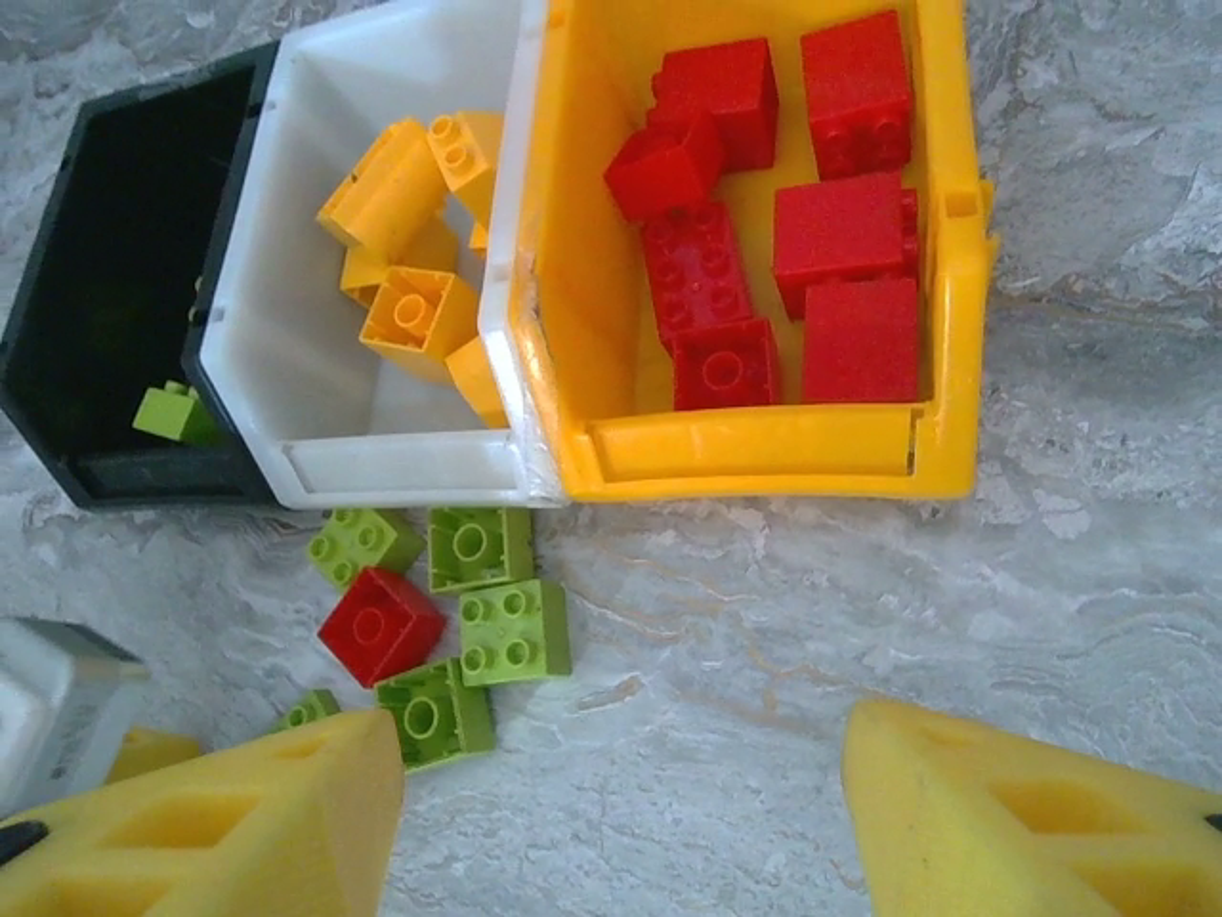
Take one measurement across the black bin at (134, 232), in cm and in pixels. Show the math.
Actual span ≈ 18.2 cm
Edges: (139, 87), (141, 507)
Apparent span = √((141 − 139)² + (507 − 87)²) = 420 px
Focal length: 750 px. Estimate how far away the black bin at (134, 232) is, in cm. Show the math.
Distance = focal length × actual span ÷ apparent span = 750 × 18.2 ÷ 420 = 32.5 cm
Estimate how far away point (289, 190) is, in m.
0.282
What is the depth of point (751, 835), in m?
0.220
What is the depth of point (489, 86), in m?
0.295
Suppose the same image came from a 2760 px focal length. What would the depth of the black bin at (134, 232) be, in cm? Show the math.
Distance = focal length × actual span ÷ apparent span = 2760 × 18.2 ÷ 420 = 119.6 cm
